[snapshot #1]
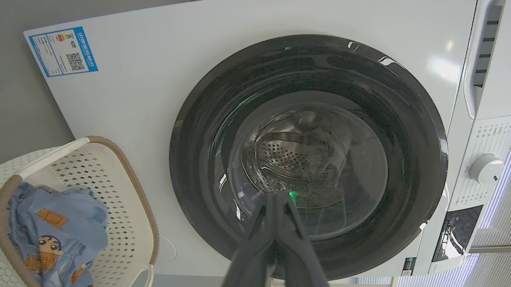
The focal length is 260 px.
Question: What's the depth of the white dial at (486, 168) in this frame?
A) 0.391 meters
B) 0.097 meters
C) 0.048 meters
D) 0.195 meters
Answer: A) 0.391 meters

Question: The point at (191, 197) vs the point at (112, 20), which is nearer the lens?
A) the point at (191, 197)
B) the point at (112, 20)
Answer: B) the point at (112, 20)

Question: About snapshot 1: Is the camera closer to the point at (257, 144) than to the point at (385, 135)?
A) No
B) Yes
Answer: A) No

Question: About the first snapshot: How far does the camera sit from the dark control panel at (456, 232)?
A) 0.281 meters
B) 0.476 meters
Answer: B) 0.476 meters

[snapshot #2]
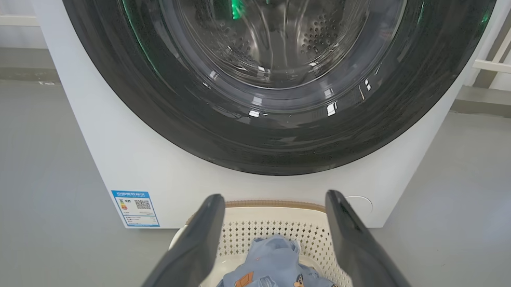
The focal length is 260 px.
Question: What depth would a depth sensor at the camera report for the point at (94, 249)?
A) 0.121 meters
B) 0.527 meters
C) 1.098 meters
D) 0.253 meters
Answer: B) 0.527 meters

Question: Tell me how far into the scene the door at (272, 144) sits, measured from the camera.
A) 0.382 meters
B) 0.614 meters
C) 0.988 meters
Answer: A) 0.382 meters

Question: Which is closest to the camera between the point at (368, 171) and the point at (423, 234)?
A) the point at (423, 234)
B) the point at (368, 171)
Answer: B) the point at (368, 171)

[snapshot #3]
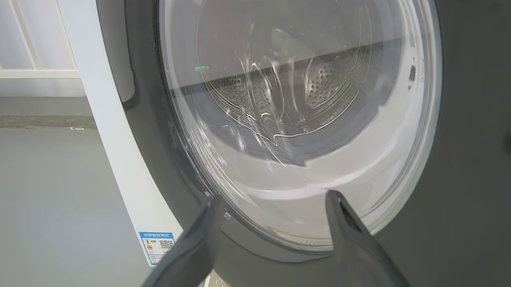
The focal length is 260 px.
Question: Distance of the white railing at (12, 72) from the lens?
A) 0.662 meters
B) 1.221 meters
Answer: B) 1.221 meters

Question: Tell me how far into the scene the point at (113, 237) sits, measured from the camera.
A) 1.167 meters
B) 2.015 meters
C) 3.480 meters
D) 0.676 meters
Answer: D) 0.676 meters

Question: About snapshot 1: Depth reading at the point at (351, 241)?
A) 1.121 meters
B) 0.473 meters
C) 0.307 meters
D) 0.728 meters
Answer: B) 0.473 meters

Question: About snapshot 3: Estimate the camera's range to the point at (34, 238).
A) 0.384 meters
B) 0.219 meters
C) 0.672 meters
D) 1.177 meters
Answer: C) 0.672 meters

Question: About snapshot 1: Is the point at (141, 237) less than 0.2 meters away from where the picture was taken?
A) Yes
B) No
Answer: B) No

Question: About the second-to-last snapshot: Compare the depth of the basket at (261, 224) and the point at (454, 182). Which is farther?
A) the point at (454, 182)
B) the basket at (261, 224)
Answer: A) the point at (454, 182)

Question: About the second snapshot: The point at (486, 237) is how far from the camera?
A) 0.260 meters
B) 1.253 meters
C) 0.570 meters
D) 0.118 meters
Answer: C) 0.570 meters

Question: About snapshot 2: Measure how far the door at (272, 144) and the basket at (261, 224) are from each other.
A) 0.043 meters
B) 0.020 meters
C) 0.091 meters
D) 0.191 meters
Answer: D) 0.191 meters

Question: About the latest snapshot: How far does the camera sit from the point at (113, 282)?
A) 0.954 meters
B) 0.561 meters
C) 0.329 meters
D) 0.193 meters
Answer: B) 0.561 meters

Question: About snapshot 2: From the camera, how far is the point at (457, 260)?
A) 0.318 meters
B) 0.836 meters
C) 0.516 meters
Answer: C) 0.516 meters

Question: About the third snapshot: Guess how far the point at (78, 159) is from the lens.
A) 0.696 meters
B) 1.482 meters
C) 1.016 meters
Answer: C) 1.016 meters

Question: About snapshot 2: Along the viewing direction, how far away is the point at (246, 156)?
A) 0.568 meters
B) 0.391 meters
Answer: B) 0.391 meters

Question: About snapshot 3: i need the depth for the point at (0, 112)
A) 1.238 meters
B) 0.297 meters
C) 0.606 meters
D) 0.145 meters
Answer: A) 1.238 meters

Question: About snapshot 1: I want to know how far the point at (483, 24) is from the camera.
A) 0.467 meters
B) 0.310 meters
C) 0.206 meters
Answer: B) 0.310 meters

